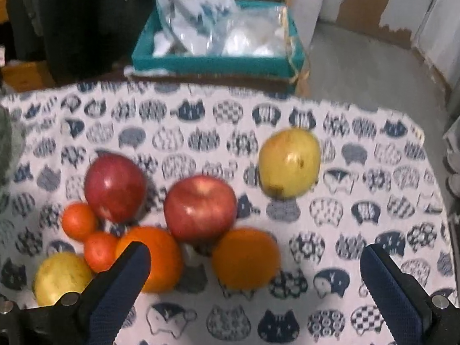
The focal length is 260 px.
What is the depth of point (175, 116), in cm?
34.0
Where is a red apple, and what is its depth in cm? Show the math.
Position in the image: (199, 206)
Edges: (164, 217), (236, 199)
Size in pixels = sqrt((236 - 164)^2 + (217 - 199)^2) = 74 px
True size ≈ 6.9 cm
Depth = focal length * true size / size in pixels = 260 * 6.9 / 74 = 24.2 cm
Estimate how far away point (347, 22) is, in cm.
137.0
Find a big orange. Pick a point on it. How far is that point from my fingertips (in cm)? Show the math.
Where the fingertips would meet: pixel (257, 245), depth ≈ 12.9 cm
Big orange: pixel (246, 257), depth ≈ 21.6 cm
Ahead = object depth - fingertip depth = 21.6 - 12.9 = 8.7 cm
Right of the fingertips ≈ -0.9 cm
Down from the fingertips ≈ 3.6 cm
Total distance = sqrt(ahead^2 + right^2 + down^2) = sqrt(8.7^2 + (-0.9)^2 + 3.6^2) = 9.5 cm
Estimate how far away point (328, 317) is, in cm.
23.2
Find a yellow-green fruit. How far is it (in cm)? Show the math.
Position in the image: (290, 155)
Edges: (289, 129), (289, 198)
Size in pixels = 198 - 129 = 69 px
True size ≈ 7.5 cm
Depth = focal length * true size / size in pixels = 260 * 7.5 / 69 = 28.3 cm
